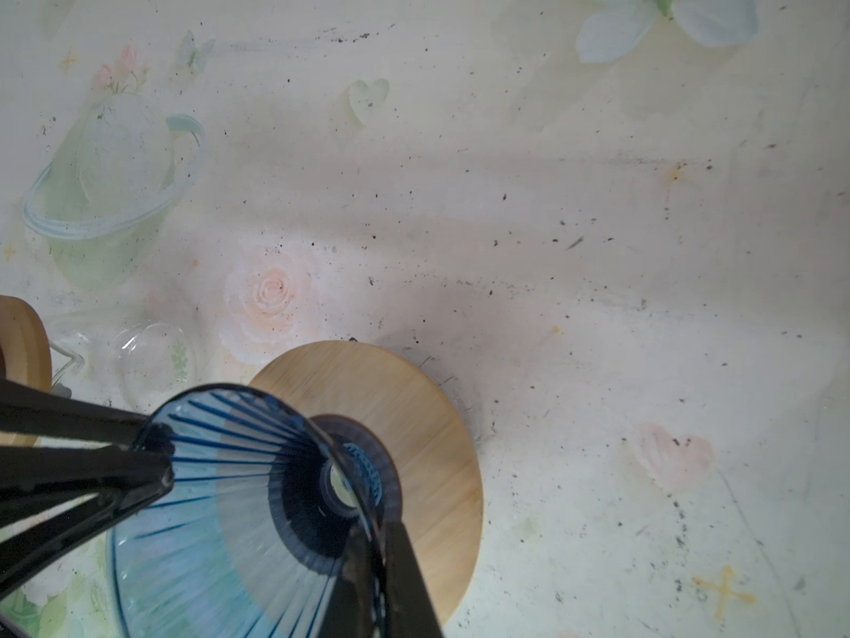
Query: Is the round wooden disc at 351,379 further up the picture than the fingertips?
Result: Yes.
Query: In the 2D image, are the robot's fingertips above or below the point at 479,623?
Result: In the 2D image, the robot's fingertips are above the point at 479,623.
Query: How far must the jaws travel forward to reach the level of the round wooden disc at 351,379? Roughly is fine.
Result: 6 cm forward.
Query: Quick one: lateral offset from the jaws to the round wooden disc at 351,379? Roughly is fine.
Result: My estimate is 1 cm left.
